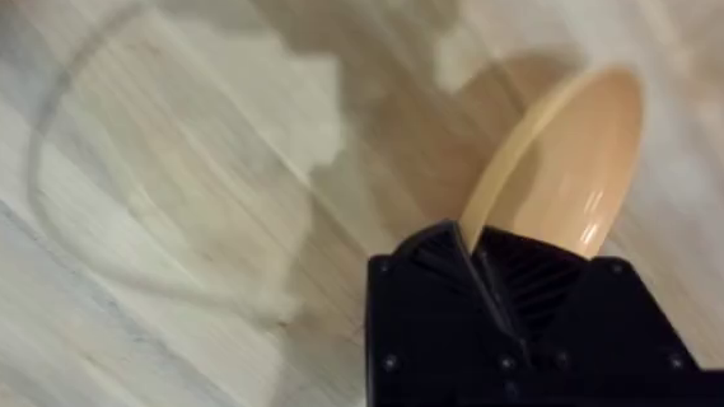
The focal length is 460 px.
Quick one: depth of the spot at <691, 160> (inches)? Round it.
That's 13 in.
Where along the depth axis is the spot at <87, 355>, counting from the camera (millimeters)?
Its depth is about 300 mm.
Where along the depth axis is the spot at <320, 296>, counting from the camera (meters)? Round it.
It's about 0.31 m away.
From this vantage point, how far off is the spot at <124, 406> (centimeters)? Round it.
I'd estimate 31 cm.
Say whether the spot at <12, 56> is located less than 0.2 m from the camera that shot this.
no
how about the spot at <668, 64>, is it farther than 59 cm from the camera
no
